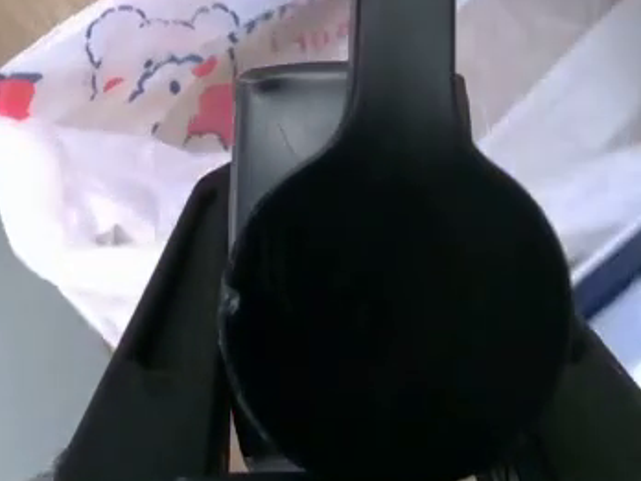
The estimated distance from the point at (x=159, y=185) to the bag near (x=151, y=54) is 6.4 cm.
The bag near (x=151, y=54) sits 27.0 cm from the camera.
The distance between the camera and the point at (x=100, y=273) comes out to 18.9 cm.
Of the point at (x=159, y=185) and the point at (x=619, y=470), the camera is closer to the point at (x=619, y=470).
